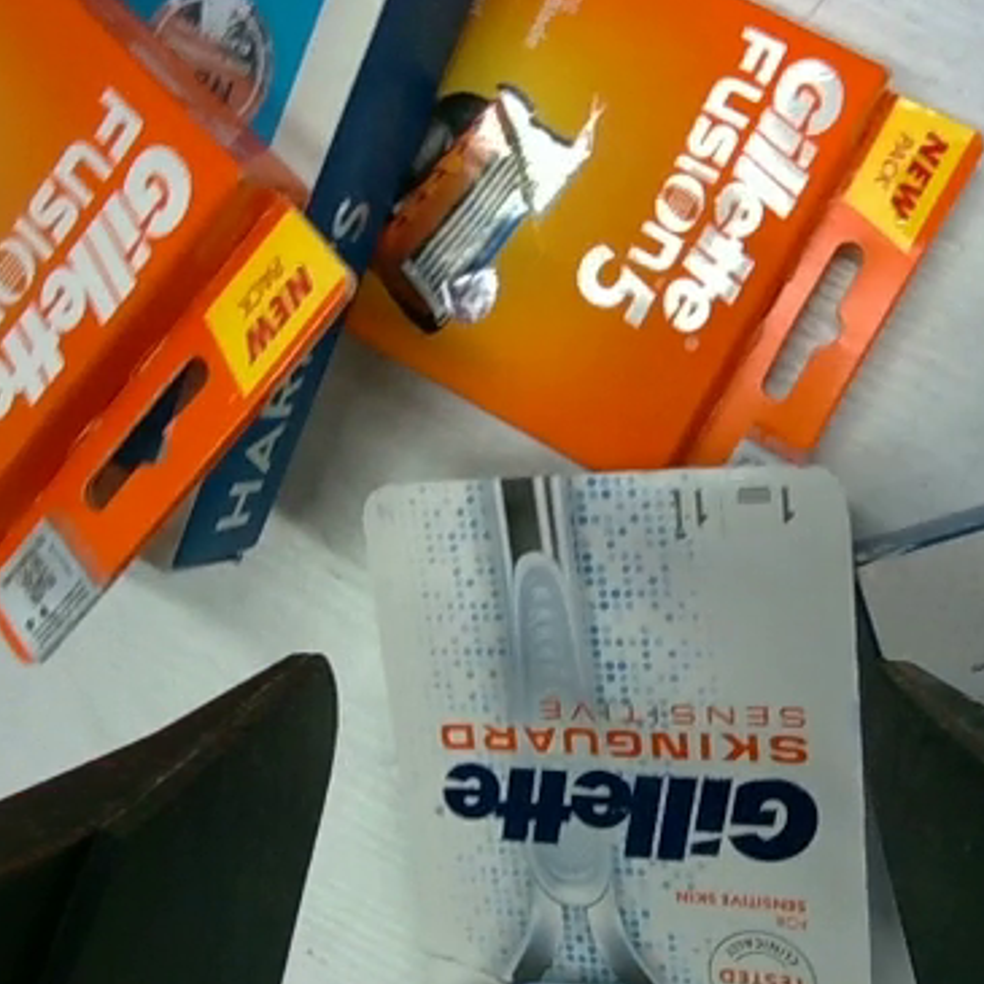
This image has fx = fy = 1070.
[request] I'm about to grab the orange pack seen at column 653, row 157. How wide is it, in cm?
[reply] 10.3
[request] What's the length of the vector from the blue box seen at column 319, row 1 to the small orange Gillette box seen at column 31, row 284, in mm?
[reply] 72
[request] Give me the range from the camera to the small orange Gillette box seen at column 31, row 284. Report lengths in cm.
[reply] 18.2
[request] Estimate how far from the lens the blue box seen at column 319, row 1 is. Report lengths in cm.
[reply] 19.0
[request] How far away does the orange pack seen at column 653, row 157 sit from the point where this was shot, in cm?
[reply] 21.8
